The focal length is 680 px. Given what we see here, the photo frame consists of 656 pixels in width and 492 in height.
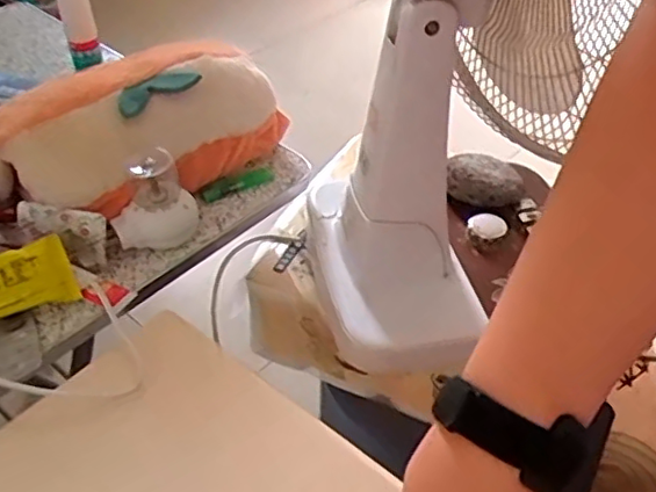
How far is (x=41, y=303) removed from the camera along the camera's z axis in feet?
1.805

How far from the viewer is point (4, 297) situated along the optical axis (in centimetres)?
53.2

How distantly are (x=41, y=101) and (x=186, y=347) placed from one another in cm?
25.6

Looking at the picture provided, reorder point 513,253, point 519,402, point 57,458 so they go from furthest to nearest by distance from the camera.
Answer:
point 513,253, point 57,458, point 519,402

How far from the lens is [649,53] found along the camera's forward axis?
0.279m

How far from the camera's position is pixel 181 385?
533mm

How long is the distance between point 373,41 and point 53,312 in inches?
69.48

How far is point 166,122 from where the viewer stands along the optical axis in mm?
627

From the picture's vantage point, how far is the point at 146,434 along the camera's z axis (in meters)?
0.509

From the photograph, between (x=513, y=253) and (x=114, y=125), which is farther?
(x=513, y=253)

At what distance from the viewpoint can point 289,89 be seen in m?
1.843

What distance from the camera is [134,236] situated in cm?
59.7

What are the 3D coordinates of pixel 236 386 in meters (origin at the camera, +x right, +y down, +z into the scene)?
(-0.074, 0.113, 0.544)

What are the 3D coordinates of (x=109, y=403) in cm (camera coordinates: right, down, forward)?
(-16.3, 11.8, 50.6)

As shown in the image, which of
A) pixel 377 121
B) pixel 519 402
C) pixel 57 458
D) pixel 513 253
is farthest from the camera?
pixel 513 253

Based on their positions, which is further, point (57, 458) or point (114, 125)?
point (114, 125)

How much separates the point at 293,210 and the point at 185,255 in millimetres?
203

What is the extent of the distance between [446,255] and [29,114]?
1.271ft

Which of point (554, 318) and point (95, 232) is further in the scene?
point (95, 232)

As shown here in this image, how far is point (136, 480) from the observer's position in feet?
1.604

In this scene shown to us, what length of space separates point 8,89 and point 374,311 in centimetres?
49.2

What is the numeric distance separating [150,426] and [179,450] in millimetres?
29

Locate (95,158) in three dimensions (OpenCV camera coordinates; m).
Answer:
(-0.206, -0.078, 0.599)
